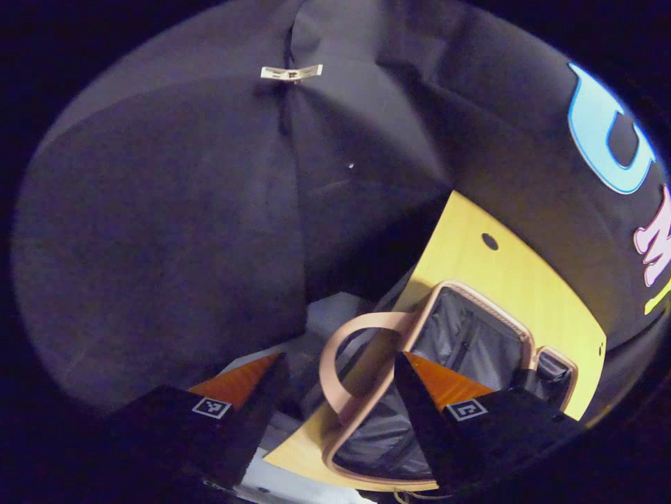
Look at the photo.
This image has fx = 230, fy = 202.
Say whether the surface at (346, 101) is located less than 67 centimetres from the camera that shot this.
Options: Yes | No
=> Yes
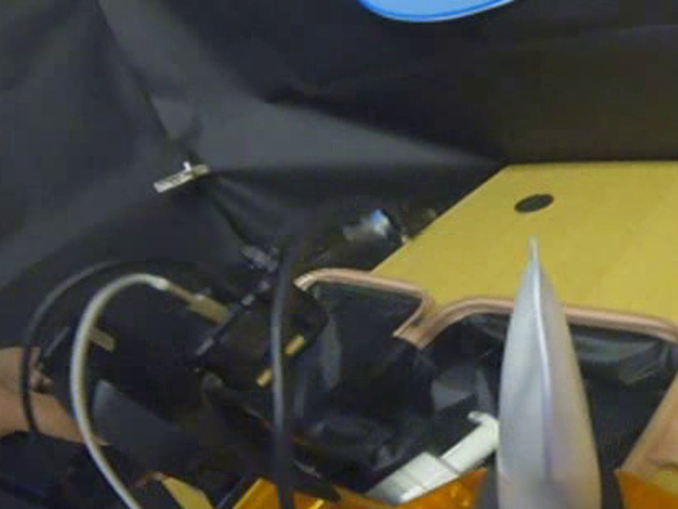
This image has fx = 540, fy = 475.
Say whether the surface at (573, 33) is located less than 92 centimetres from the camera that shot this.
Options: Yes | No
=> Yes
